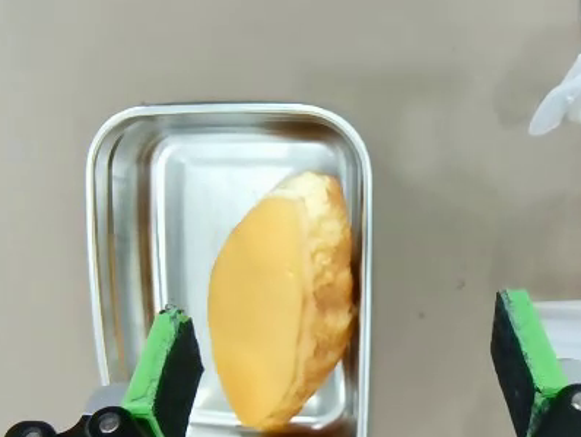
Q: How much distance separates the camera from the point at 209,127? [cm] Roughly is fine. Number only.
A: 26
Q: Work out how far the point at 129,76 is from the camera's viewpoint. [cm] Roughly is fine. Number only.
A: 29
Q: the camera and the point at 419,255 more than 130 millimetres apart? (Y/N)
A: Y
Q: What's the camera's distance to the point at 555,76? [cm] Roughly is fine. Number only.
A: 24
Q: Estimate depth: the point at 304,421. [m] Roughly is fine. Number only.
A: 0.28
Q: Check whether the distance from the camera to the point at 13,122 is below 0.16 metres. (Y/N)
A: N
